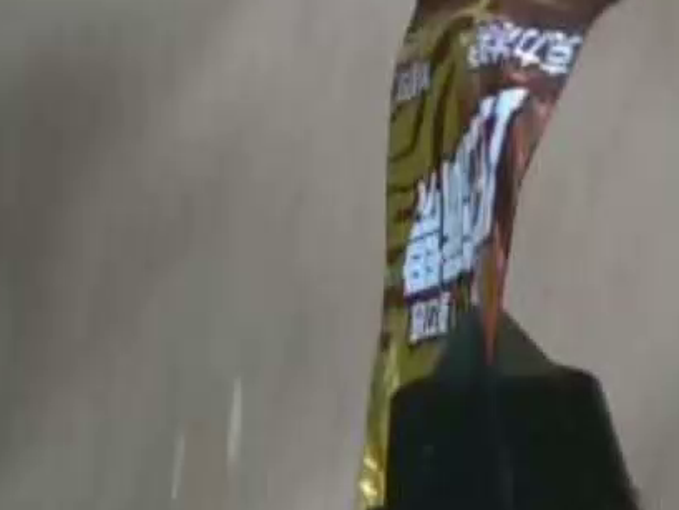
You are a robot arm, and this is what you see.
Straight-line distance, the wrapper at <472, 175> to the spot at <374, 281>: 26 centimetres.
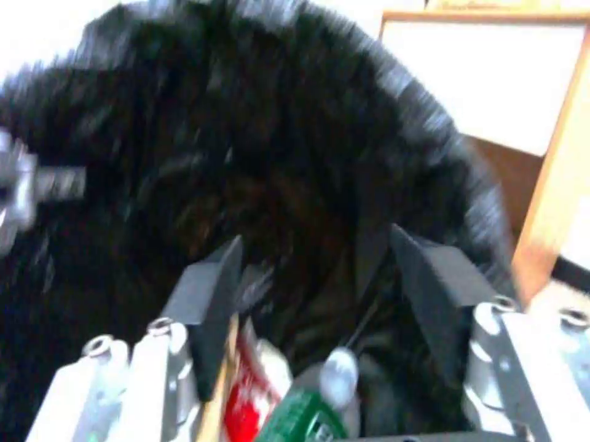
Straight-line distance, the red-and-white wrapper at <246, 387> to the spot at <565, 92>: 55 centimetres.
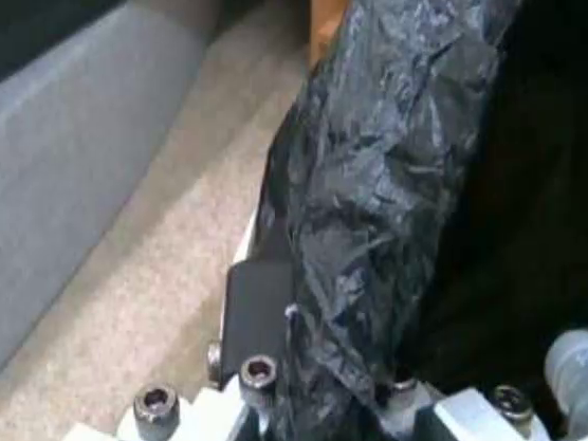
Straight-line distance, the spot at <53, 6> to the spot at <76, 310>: 23 centimetres.
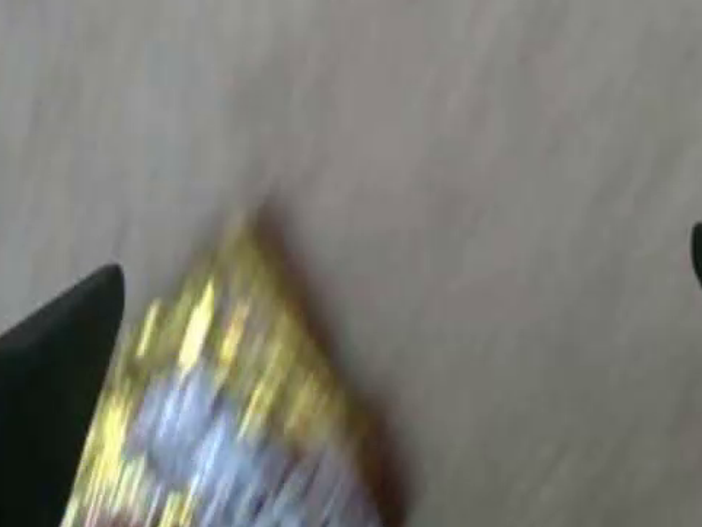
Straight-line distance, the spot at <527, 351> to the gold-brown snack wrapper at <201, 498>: 8 centimetres.
